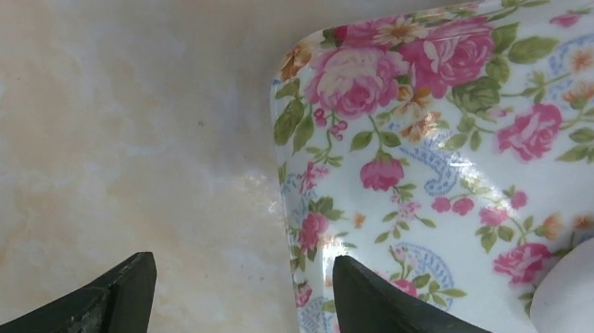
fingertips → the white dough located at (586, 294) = 12.0 cm.
